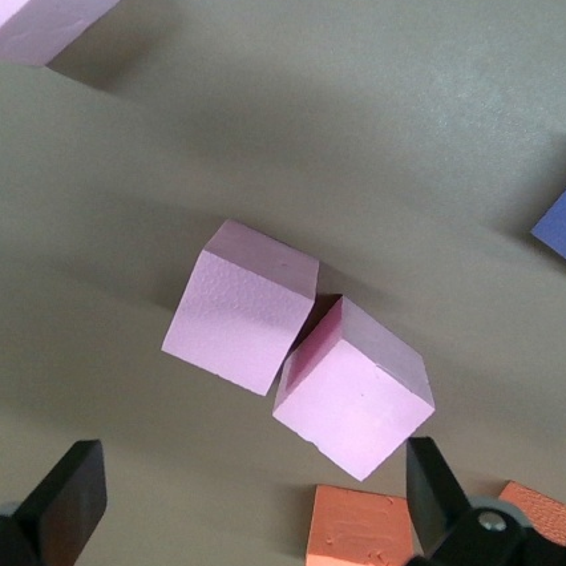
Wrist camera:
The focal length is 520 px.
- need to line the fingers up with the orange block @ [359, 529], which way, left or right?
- right
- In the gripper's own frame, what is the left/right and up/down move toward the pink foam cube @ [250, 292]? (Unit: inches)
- left: 0.3 inches, up: 1.3 inches
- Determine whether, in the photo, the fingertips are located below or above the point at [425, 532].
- above
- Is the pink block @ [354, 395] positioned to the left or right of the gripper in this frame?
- right
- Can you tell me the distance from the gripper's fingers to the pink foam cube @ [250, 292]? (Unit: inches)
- about 3.7 inches
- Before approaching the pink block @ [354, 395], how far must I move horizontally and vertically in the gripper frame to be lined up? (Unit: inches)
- right: 1.7 inches, down: 0.8 inches
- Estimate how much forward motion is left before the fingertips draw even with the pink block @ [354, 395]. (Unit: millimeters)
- about 93 millimeters
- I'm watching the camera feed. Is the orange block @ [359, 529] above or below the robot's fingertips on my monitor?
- below
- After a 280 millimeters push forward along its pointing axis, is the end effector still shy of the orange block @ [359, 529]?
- nope
